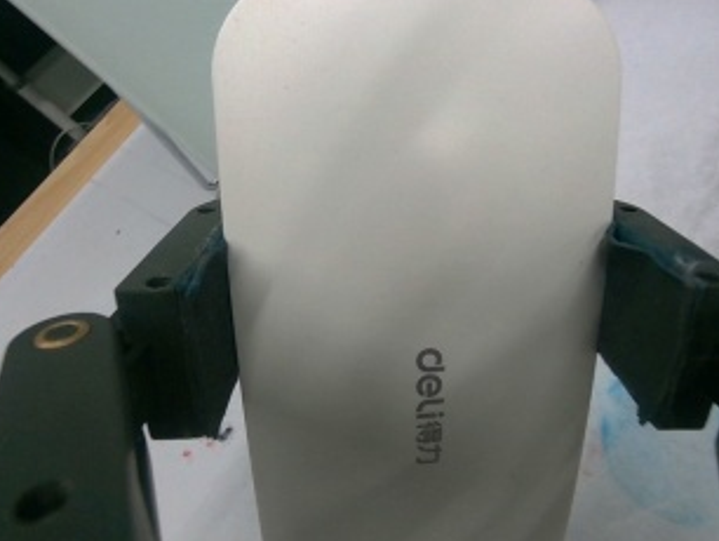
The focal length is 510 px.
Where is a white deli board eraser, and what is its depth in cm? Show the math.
Location: (417, 95)
Opposite edges: (231, 263), (600, 263)
Size in pixels = 600 - 231 = 369 px
True size ~ 6.4 cm
Distance = focal length * true size / size in pixels = 510 * 6.4 / 369 = 8.8 cm
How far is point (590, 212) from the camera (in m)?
0.09
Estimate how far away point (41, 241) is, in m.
0.36
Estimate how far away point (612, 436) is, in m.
0.17
